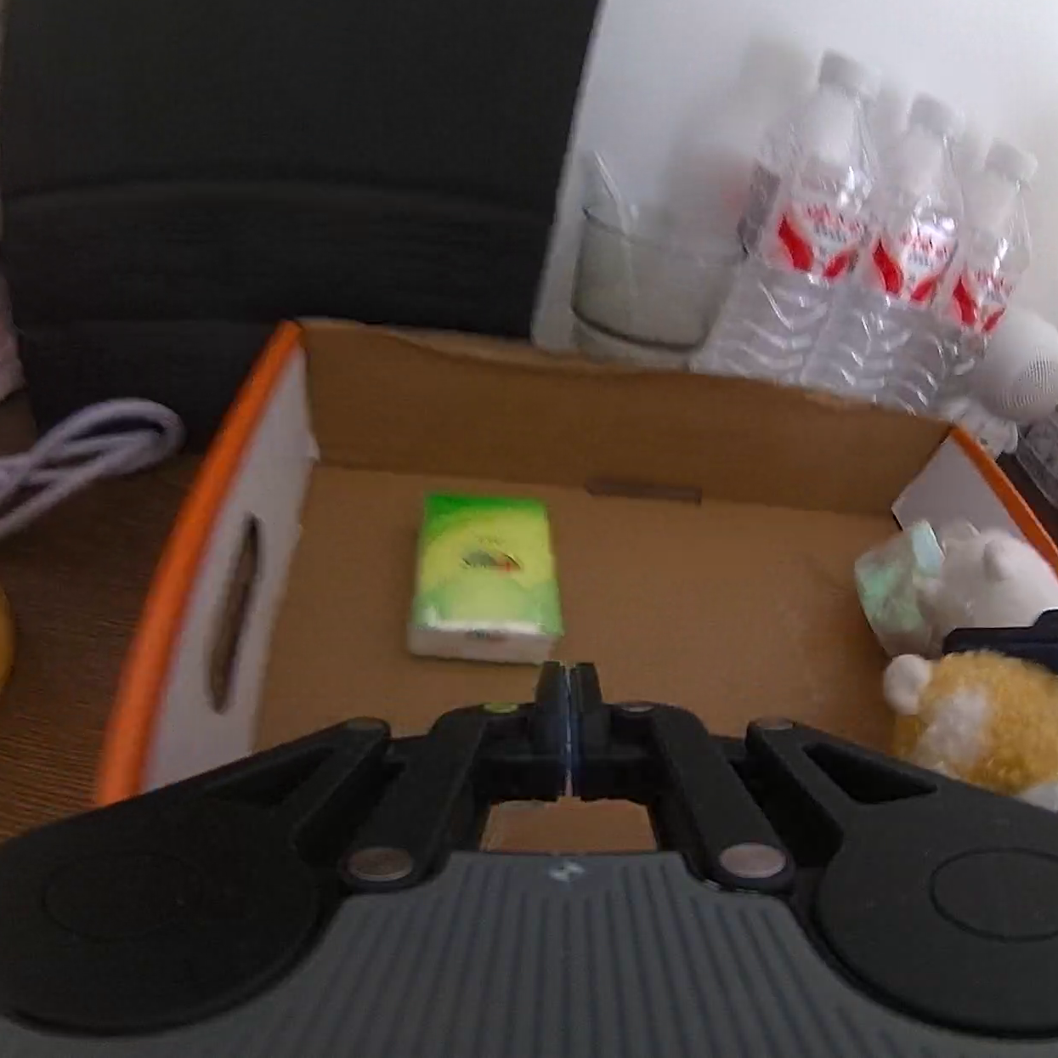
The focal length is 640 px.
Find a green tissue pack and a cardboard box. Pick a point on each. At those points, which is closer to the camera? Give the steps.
Green tissue pack: pixel (485, 599), depth ~ 21.7 cm
Cardboard box: pixel (716, 511), depth ~ 31.1 cm
Comparison: 21.7 < 31.1
Closer: green tissue pack
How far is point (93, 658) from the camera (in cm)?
18.1
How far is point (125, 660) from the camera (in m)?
0.185
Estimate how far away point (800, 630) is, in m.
0.265
